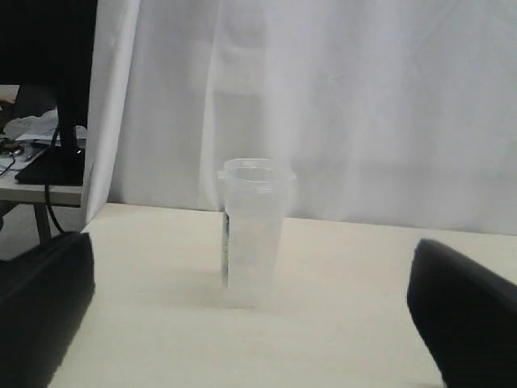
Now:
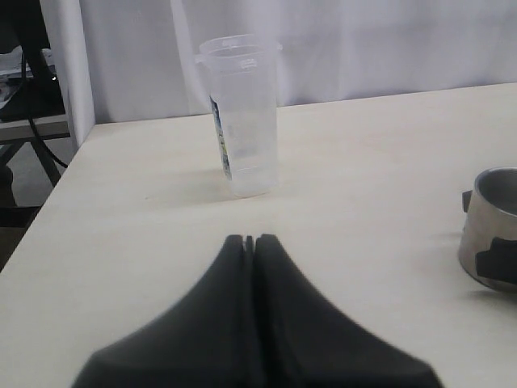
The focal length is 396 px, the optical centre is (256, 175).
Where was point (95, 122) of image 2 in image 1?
[107, 200]
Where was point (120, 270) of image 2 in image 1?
[102, 367]
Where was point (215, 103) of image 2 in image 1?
[227, 216]
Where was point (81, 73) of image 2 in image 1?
[107, 156]
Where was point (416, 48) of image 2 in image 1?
[415, 188]
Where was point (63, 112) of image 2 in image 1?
[79, 185]
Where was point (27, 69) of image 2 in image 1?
[58, 138]
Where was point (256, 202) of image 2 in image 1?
[247, 315]
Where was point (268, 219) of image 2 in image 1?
[256, 337]
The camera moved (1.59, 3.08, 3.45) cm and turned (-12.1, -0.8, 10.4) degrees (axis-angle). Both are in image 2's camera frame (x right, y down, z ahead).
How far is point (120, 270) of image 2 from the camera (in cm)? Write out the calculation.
Match in image 1: (102, 367)
Lens distortion: small
Corrected for the turn = (102, 367) rotated by (12.1, 0.8, -10.4) degrees = (147, 293)
Shift in x = 147 - 120 = 27 px
Pixels from centre = 147 - 256 = -109 px
Depth = (focal length × move right - pixels from centre × move ahead) / shift = (396 × 1.59 - (-109) × 3.45) / 27 = (629.64 - (-376.05)) / 27 = 1005.69 / 27 = 37.2 cm
